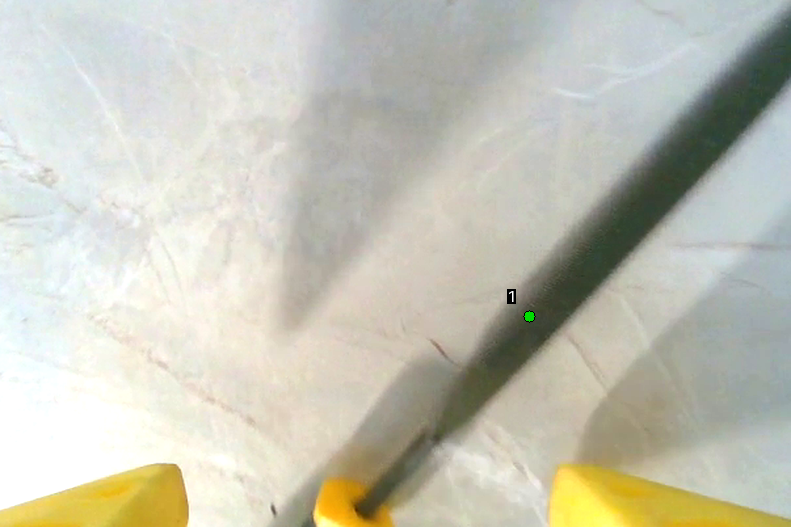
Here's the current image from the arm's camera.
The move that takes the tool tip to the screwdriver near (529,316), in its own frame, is 27 millimeters to the right, 32 millimeters up and 8 millimeters forward.
